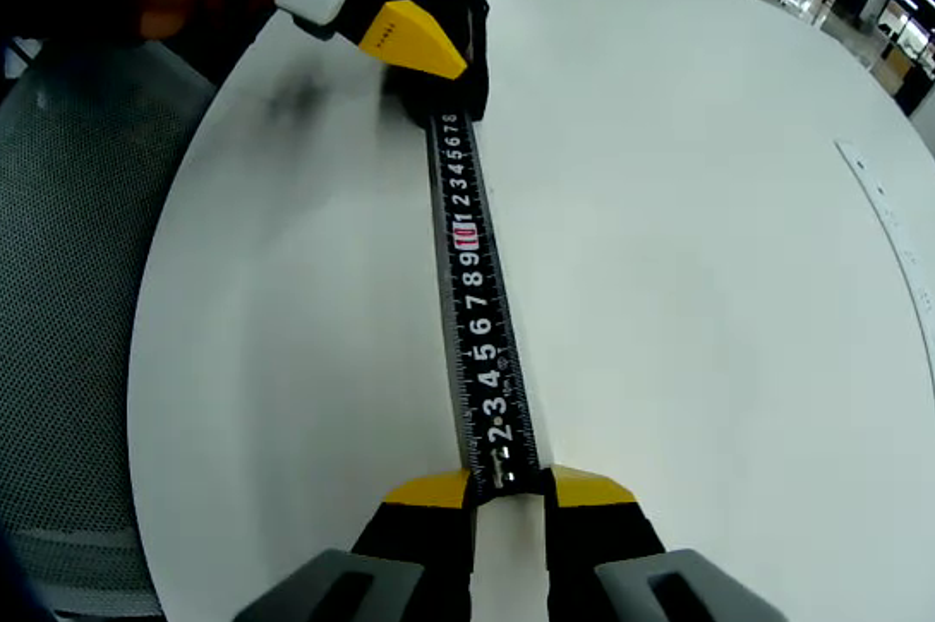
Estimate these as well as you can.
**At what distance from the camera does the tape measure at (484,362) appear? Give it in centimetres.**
12.7

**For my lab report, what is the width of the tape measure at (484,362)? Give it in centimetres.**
2.4

